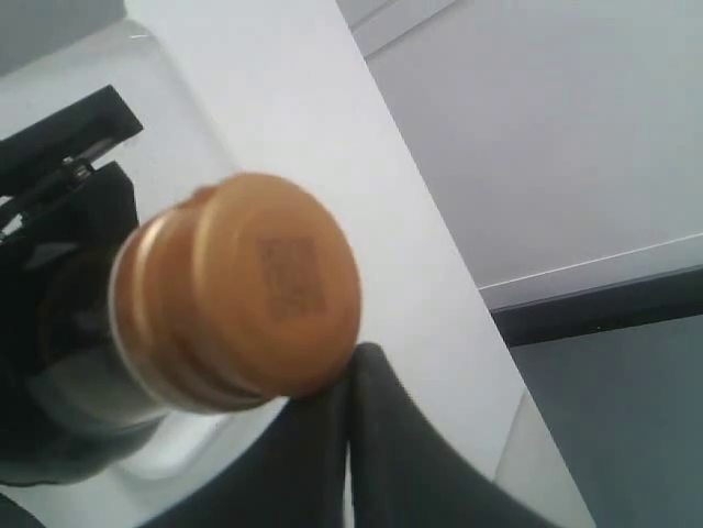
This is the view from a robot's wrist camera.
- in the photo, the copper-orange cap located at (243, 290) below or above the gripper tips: Above.
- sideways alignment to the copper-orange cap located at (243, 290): 1.7 centimetres to the left.
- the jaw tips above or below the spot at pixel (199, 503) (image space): Above.
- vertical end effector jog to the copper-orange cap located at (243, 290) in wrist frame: 3.5 centimetres up.
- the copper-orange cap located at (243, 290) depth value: 8.5 centimetres.
